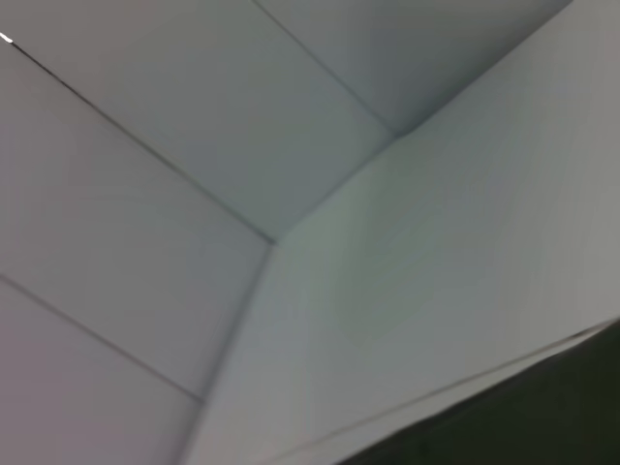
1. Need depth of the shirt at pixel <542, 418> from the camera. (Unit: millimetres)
That's 392 mm.
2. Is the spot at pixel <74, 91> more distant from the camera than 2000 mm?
no
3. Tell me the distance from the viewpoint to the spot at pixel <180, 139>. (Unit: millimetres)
The depth is 1081 mm.
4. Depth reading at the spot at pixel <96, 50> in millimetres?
I'd estimate 984 mm.
